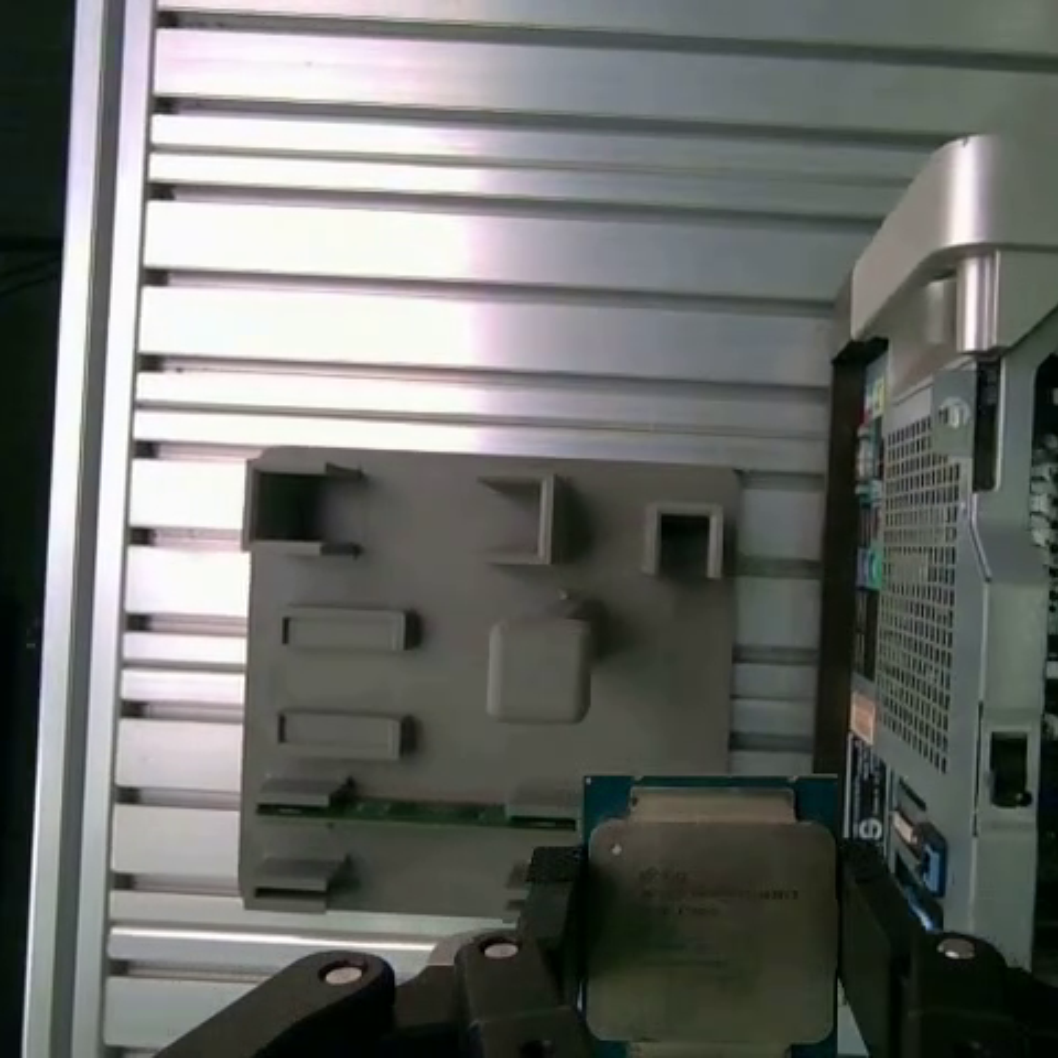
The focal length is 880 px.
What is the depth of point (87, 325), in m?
0.400
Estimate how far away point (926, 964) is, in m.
0.108
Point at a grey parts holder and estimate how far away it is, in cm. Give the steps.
Position in the image: (481, 583)
Edges: (248, 677), (728, 695)
Span in pixels = sqrt((728 - 248)^2 + (695 - 677)^2) = 480 px
Physical span ≈ 21.6 cm
Depth = focal length * physical span / span in pixels = 880 * 21.6 / 480 = 39.6 cm
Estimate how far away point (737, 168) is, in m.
0.401
